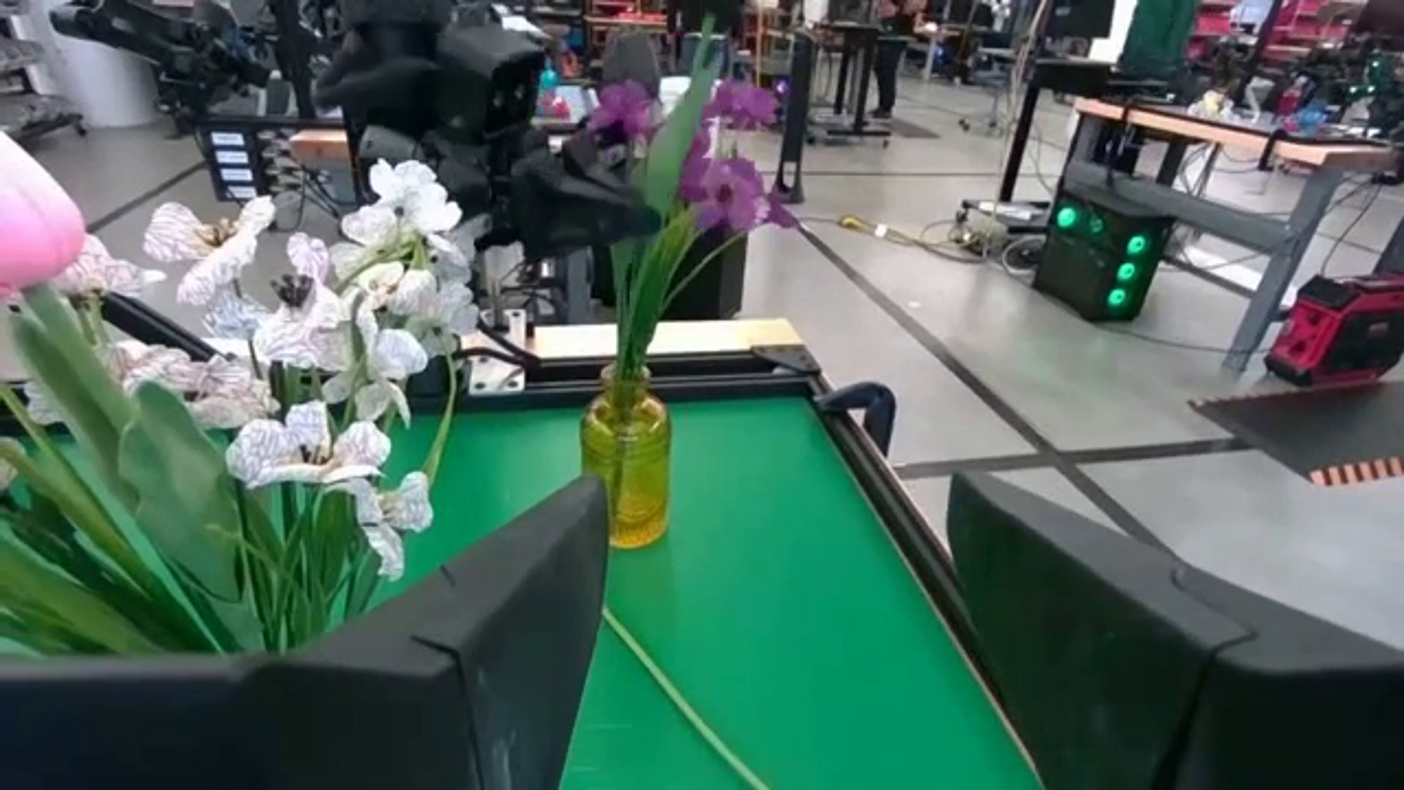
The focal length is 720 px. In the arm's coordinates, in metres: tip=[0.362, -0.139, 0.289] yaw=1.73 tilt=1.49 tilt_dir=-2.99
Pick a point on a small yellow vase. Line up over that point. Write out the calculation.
Small yellow vase: pixel (626, 457)
Going straight down, the gripper lands: below the image
Offset right in the image ≈ -0.045 m
Offset up in the image ≈ 0.333 m
Image right, in the arm's axes = (cos(yaw), sin(yaw)) = (cos(1.73), sin(1.73)) = (-0.159, 0.987)
Image up, in the arm's axes = (-sin(yaw), cos(yaw)) = (-0.987, -0.159)
Move = offset right × image right + offset up × image up = -0.045 × (-0.159, 0.987) + 0.333 × (-0.987, -0.159) = (-0.322, -0.097) m
Goal = tip + move = (0.362, -0.139) + (-0.322, -0.097) = (0.040, -0.236) m
Length of the move = √((-0.322)² + (-0.097)²) = 0.336 m
Lined up before moving (within 0.02 m)? 0.336 ≥ 0.02, so no
